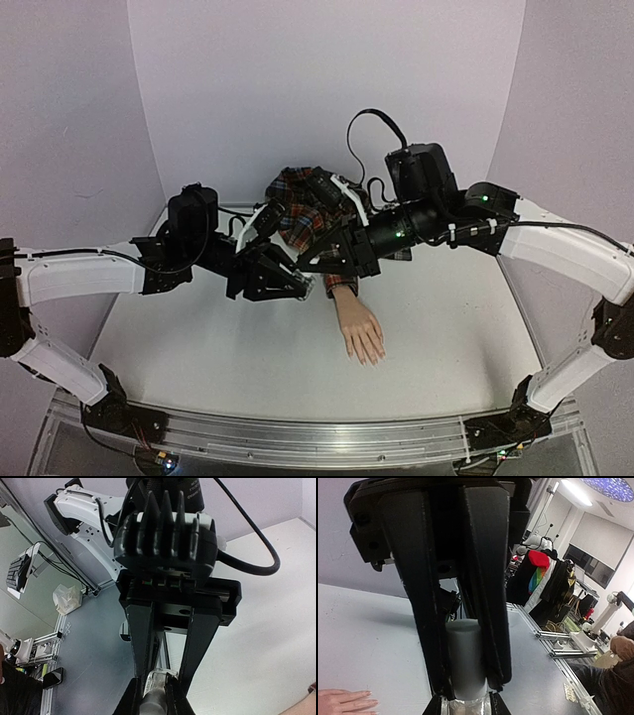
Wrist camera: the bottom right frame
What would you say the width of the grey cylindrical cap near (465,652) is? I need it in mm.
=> 12mm
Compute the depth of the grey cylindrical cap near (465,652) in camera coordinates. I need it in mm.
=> 66mm
